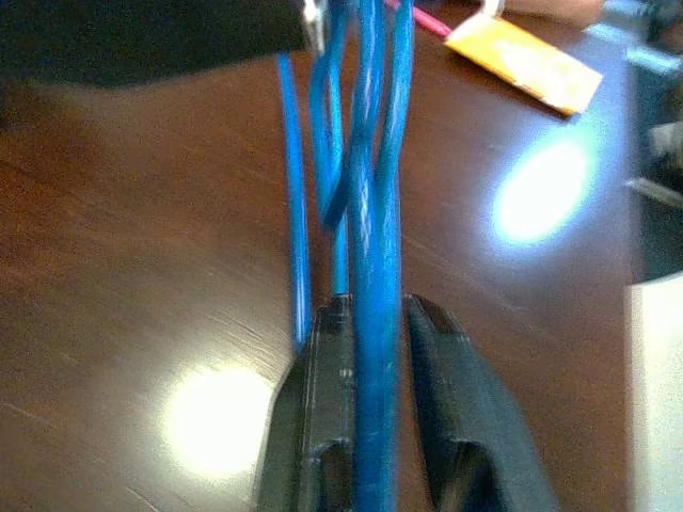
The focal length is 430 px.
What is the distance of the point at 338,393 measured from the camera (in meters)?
0.071

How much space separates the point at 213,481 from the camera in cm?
16.0

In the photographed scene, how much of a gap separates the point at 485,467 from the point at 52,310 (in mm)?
201

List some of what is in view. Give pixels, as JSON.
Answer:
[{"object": "blue wire hanger", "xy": [368, 213]}]

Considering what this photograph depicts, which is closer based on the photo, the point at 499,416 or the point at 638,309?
the point at 499,416

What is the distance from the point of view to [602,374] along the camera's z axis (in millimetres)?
210

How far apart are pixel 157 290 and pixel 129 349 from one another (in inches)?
1.24

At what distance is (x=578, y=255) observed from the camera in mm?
261

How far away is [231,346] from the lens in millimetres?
195

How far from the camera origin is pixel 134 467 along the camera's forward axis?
15.9cm

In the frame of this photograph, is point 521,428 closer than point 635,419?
Yes

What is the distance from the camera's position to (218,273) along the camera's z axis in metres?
0.219

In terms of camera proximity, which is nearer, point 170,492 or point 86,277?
point 170,492

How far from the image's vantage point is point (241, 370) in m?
0.188

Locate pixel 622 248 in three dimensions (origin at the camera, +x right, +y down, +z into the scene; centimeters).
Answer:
(17.4, 0.3, 27.0)

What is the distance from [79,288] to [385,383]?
0.585ft

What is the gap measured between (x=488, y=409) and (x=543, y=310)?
7.19 inches

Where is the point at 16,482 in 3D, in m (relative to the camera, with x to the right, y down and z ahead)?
(-0.116, 0.085, 0.151)
